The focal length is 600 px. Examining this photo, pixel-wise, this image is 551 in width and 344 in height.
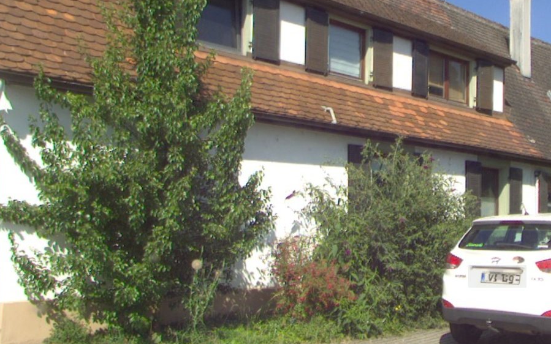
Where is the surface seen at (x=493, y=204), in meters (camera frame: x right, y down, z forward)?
(4.91, 0.69, 13.07)

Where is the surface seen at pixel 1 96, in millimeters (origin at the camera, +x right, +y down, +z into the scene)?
(-3062, -800, 7251)

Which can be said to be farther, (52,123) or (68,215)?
(52,123)

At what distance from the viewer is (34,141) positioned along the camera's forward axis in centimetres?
745

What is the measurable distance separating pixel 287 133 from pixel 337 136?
3.37ft

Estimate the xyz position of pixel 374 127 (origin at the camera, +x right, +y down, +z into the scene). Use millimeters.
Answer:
(1761, -758, 10533)

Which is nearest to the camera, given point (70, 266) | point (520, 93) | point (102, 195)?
point (102, 195)

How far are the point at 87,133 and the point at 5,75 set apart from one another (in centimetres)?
126

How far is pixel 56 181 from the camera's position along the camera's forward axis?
293 inches

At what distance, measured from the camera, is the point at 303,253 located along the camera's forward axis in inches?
328

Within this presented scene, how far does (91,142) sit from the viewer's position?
6717 mm

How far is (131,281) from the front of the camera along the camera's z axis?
731 centimetres

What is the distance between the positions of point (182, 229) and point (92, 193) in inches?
41.5

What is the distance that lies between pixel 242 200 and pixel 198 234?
30.8 inches

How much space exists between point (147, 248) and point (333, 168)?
457cm

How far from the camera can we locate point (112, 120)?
6.79 metres

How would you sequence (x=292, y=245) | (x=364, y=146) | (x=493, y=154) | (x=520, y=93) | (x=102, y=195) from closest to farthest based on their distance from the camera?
1. (x=102, y=195)
2. (x=292, y=245)
3. (x=364, y=146)
4. (x=493, y=154)
5. (x=520, y=93)

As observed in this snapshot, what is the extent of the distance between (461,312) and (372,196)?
2830 mm

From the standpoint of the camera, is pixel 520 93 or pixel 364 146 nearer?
pixel 364 146

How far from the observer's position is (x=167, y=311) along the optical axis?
8.27 m

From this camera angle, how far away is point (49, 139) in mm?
7020

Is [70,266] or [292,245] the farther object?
[292,245]

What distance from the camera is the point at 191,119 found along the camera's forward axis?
7726 mm
